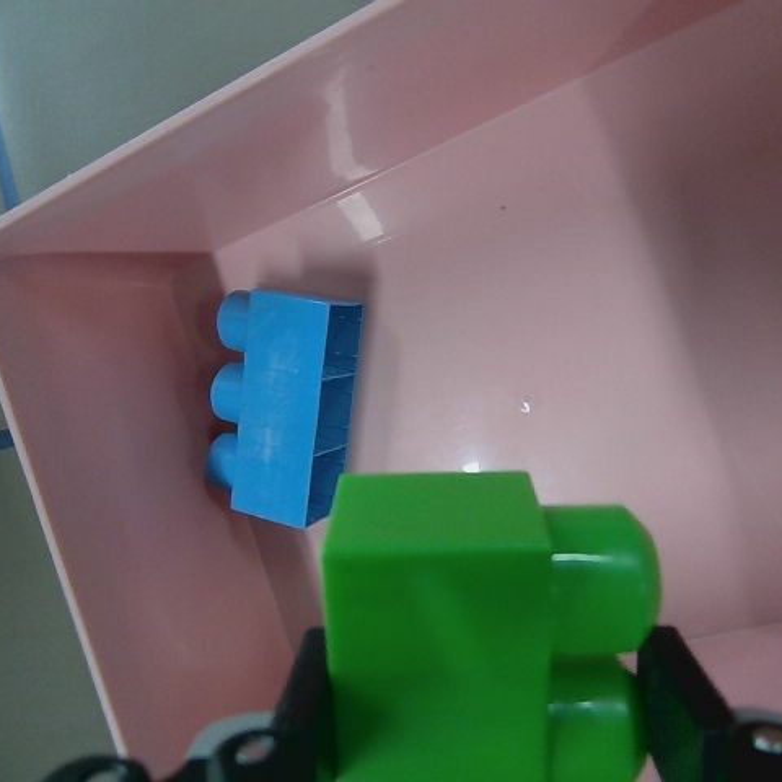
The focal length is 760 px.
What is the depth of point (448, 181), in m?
0.31
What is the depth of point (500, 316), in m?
0.31
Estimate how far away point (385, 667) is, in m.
0.13
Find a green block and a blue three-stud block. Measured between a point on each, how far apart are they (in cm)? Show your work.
Green block: pixel (447, 621), depth: about 12.9 cm
Blue three-stud block: pixel (287, 408), depth: about 30.9 cm
Offset in the image plane: about 7.0 cm
Depth offset = 30.9 - 12.9 = 18.0 cm
Straight-line distance = sqrt(offset in the image plane^2 + depth offset^2) = sqrt(7.0^2 + 18.0^2) = 19.3 cm
